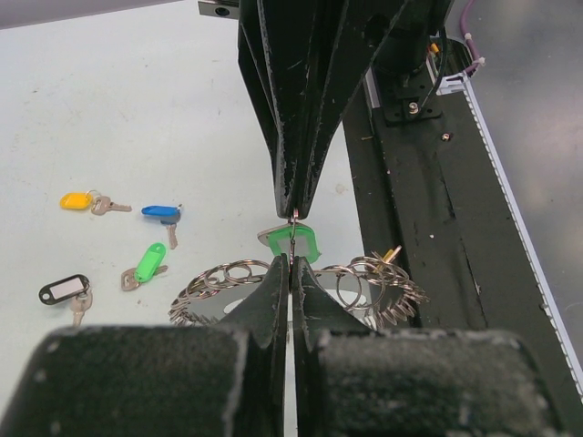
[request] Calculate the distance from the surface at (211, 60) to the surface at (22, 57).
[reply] around 13.3 in
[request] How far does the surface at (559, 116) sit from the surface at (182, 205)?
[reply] around 18.5 in
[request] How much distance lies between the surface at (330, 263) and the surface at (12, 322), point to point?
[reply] around 14.0 in
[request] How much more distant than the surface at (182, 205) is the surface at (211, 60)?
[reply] around 4.2 in
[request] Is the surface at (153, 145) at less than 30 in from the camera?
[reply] yes
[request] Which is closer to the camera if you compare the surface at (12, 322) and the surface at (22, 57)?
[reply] the surface at (12, 322)
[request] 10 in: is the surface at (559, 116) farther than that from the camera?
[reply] yes
